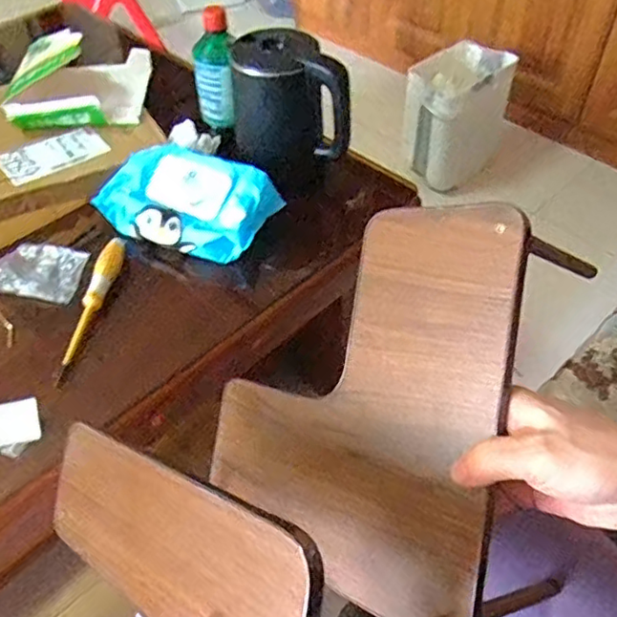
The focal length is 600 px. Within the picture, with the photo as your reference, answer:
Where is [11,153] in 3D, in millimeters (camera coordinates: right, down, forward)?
(-402, -210, 813)

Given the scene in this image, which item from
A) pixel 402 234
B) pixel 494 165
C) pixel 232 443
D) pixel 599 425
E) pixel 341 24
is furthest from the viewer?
pixel 341 24

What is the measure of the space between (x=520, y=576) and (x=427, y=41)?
5.599 feet

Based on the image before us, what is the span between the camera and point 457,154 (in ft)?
4.716

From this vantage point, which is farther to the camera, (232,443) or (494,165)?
(494,165)

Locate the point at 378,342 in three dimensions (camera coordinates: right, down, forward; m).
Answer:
(0.050, 0.024, 0.425)

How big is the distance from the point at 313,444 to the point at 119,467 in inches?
5.73

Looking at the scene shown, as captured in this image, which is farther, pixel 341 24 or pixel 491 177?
pixel 341 24

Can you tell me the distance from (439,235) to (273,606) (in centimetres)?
24.7

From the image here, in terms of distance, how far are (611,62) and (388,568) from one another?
145.3 centimetres

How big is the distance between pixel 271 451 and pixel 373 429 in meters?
0.112

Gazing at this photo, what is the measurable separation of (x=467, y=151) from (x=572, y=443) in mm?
1213

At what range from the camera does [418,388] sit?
0.395 m

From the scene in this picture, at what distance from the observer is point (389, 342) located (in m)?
0.418

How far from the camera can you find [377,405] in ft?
1.375

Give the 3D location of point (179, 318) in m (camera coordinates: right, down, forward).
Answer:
(-0.165, 0.013, 0.766)

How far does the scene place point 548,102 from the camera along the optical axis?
1676mm

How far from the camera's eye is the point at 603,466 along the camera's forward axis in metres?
0.316

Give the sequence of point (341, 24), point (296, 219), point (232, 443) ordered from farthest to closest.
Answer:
1. point (341, 24)
2. point (296, 219)
3. point (232, 443)

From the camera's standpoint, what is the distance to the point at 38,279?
70.8cm

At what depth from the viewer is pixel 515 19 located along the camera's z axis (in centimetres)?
161.1

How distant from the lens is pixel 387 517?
1.315 feet

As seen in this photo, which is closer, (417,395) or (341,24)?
(417,395)
